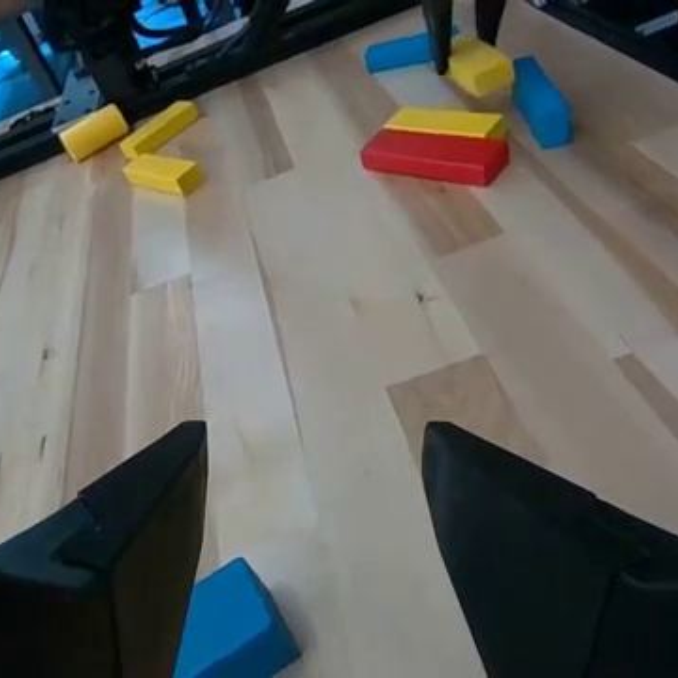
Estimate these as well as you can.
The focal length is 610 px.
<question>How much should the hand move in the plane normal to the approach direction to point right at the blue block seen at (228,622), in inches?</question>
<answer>left by 0.8 inches and down by 3.7 inches</answer>
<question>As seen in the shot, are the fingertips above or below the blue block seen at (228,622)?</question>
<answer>above</answer>
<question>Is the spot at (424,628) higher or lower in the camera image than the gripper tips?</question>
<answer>lower</answer>
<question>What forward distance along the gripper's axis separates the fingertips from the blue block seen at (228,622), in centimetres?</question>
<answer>5.6 centimetres</answer>
